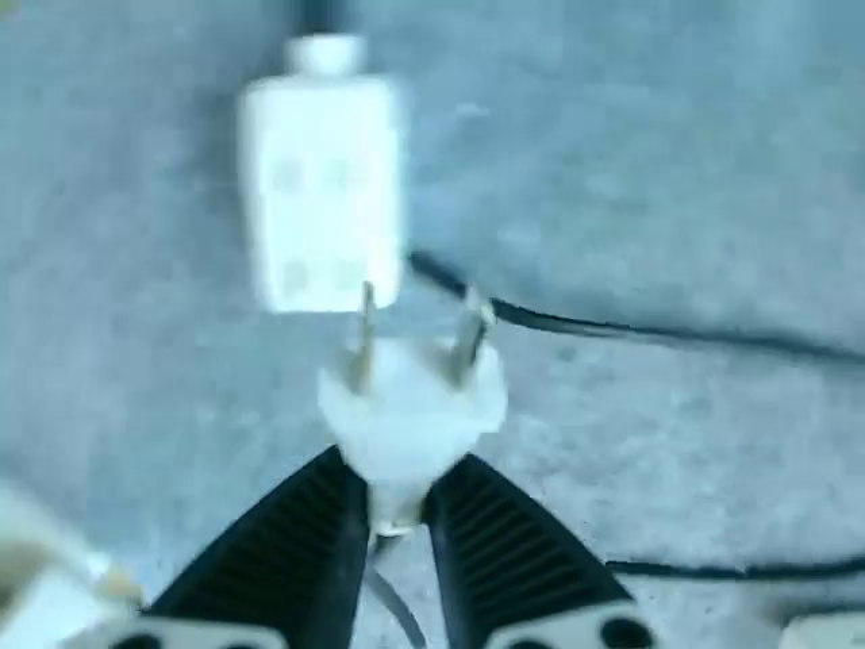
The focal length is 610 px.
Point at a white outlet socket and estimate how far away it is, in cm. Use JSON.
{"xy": [326, 183], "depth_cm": 12.5}
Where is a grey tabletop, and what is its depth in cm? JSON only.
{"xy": [676, 162], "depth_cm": 13.4}
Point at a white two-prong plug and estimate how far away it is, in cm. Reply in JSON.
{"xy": [412, 407], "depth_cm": 11.1}
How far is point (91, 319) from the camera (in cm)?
16.8
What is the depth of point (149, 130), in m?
0.14
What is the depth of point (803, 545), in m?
0.18
